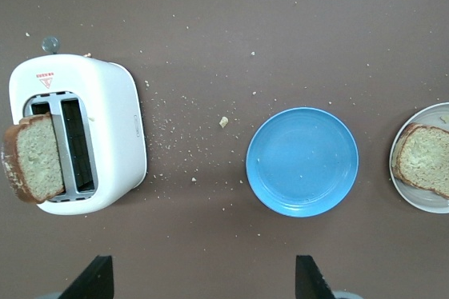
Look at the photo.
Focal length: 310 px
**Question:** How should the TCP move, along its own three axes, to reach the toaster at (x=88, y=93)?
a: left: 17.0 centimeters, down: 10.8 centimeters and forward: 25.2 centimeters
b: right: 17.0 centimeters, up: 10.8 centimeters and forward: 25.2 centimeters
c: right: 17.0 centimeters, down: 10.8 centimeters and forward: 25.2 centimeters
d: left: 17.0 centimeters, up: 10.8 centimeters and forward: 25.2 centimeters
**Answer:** d

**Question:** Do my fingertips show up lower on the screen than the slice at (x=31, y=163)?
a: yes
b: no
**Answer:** a

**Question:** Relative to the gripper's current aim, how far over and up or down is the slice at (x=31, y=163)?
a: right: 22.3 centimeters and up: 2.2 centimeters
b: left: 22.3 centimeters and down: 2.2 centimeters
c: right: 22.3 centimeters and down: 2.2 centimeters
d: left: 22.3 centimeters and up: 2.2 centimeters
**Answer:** d

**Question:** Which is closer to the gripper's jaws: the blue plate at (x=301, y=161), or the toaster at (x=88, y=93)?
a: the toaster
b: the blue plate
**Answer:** a

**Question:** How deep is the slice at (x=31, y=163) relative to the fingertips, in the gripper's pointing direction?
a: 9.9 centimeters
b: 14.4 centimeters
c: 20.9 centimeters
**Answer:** c

